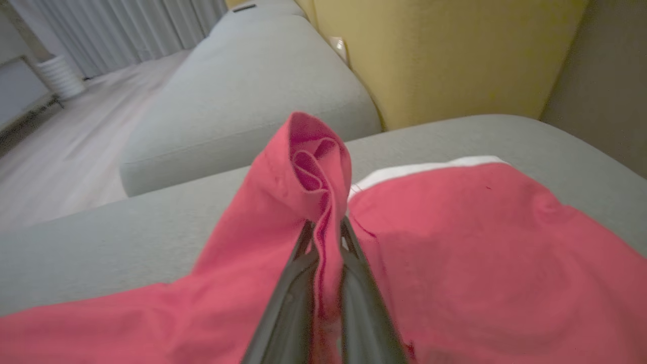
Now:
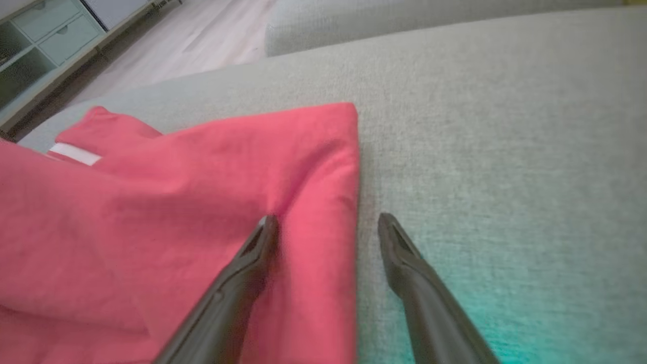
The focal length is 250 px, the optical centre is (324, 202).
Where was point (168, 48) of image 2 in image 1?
[46, 157]
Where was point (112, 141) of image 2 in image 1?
out of view
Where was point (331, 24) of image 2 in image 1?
[172, 158]
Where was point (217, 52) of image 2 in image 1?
[101, 158]
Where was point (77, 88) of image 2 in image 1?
out of view
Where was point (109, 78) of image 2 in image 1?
out of view
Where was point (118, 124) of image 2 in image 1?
out of view
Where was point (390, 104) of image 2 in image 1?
[139, 274]
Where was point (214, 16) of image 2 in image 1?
[100, 121]
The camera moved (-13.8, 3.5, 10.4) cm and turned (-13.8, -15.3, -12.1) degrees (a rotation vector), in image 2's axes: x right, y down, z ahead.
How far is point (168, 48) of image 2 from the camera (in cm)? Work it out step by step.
In image 1: (46, 157)
Lens distortion: too large to triangulate
Depth ≈ 157.8 cm
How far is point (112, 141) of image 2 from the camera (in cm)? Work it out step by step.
In image 1: out of view, so can't triangulate
Depth ≈ 15.6 cm
